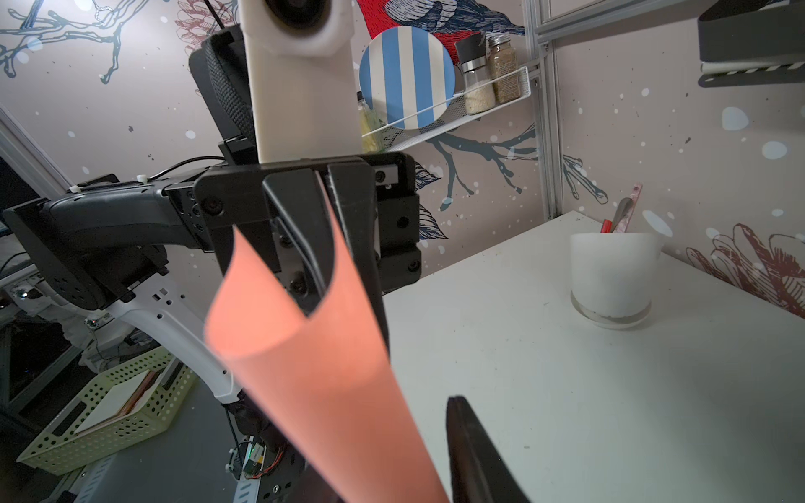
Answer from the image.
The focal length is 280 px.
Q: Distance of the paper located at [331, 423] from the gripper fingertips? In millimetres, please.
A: about 41 millimetres
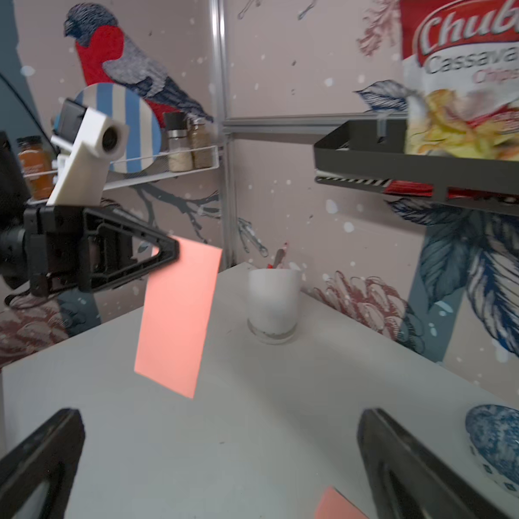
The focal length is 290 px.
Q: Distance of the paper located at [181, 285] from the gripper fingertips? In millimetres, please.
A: about 143 millimetres
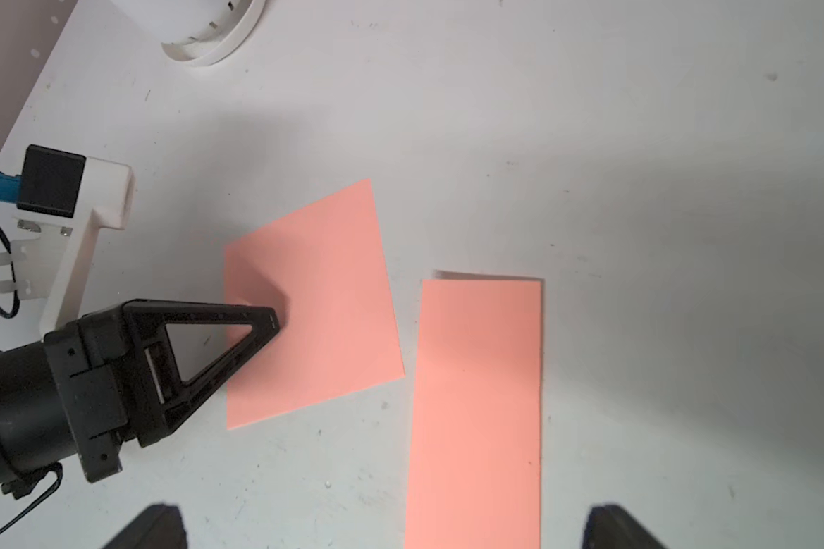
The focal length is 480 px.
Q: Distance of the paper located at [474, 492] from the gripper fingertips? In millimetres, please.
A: about 134 millimetres
